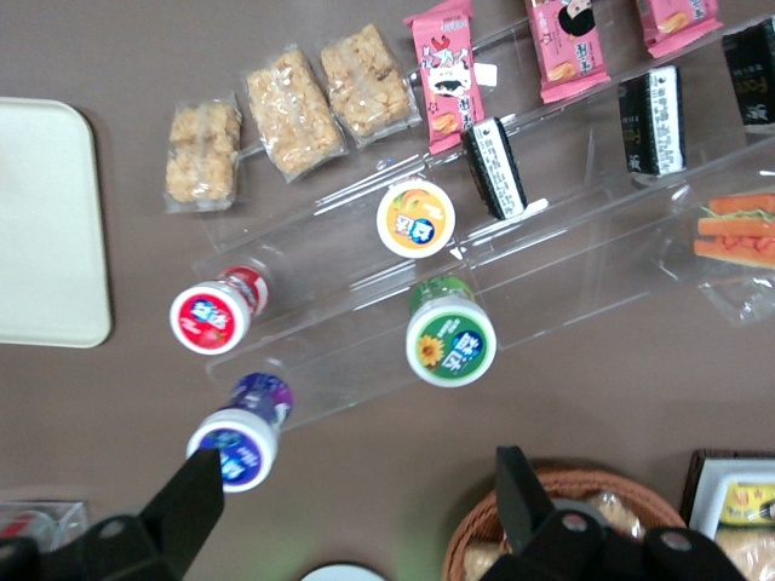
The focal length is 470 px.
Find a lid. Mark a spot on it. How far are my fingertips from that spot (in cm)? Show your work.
Where the fingertips would meet: at (363, 451), depth ~ 15.5 cm
Lid: at (415, 214), depth ~ 32.5 cm
Ahead = object depth - fingertip depth = 32.5 - 15.5 = 17.0 cm
Right of the fingertips ~ 2.6 cm
Down from the fingertips ~ -10.6 cm
Total distance = sqrt(ahead**2 + right**2 + down**2) = sqrt(17.0**2 + 2.6**2 + (-10.6)**2) = 20.2 cm
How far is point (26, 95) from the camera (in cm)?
47.4
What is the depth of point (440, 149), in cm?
42.6
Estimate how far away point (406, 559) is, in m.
0.603
